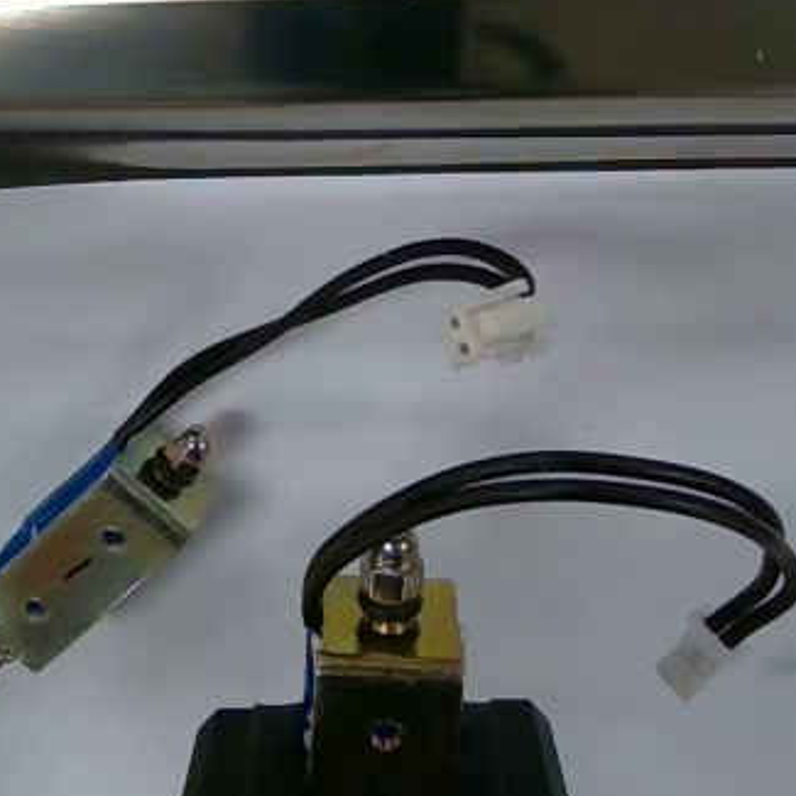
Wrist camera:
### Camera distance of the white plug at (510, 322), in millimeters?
Around 125 mm.

